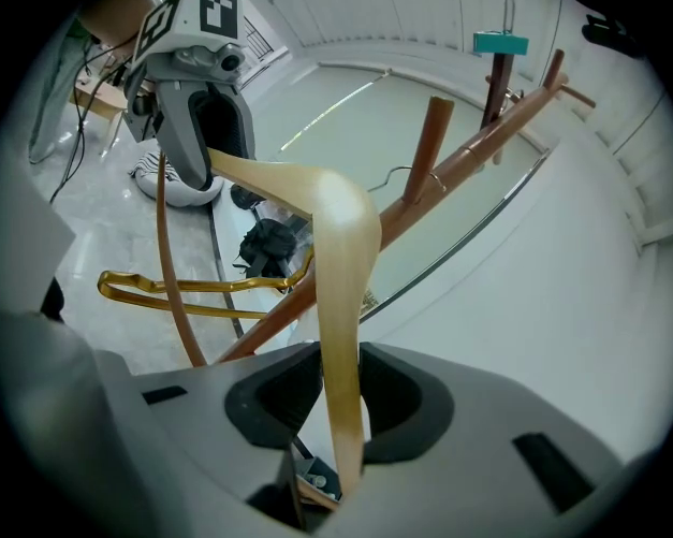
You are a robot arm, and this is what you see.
> I'd like the distance from the camera to point (223, 209).
A: 661 mm B: 1383 mm
B
> I'd like the distance from the camera to the slanted peg at (428, 145).
A: 96 mm B: 145 mm C: 42 mm D: 63 mm
A
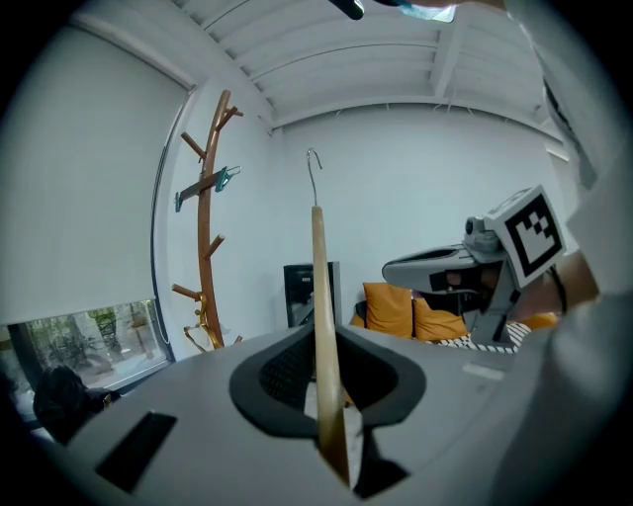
> I'd like the distance from the camera to point (237, 332).
A: 993 mm B: 1686 mm
A
> I'd like the distance from the camera to point (378, 338).
A: 375 mm B: 133 mm C: 224 mm D: 79 mm
D
